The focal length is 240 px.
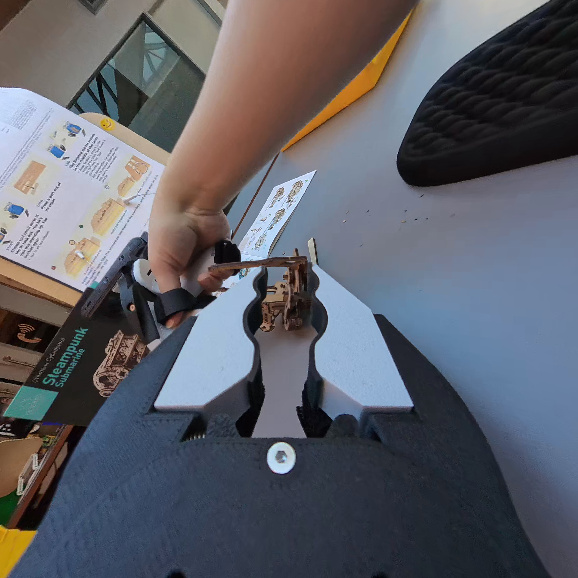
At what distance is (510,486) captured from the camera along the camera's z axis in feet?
0.300

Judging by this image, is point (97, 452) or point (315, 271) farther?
point (315, 271)

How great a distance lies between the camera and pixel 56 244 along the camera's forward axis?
43.3 cm

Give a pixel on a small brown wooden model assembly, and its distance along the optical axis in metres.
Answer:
[289,300], 0.200 metres

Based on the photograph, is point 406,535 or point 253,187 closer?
point 406,535

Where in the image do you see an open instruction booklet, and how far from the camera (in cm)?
(62, 188), 43.8 cm

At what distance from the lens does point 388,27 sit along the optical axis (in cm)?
14.9

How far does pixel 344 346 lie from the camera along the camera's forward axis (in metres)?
0.081

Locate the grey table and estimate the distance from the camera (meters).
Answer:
(453, 297), 0.138 meters

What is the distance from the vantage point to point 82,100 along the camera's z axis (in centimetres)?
342.2

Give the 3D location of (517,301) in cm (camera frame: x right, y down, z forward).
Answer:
(10.9, 0.6, 11.6)

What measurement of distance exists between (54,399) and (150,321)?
0.263m

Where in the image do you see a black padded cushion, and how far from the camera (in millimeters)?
(500, 109), 149 millimeters

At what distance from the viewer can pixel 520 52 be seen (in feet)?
0.517

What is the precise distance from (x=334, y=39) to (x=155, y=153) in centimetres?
46.6

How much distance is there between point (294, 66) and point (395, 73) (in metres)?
0.267

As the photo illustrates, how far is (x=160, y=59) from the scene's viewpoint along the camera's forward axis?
143.96 inches

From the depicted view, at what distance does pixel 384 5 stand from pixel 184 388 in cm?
21.8

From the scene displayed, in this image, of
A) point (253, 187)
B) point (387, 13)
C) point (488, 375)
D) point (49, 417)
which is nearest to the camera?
point (488, 375)

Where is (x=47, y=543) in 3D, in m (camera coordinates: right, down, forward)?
(-0.043, 0.045, 0.043)

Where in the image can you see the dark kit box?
(78, 369)

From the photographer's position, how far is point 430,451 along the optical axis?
5.4cm

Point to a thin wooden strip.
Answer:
(250, 263)
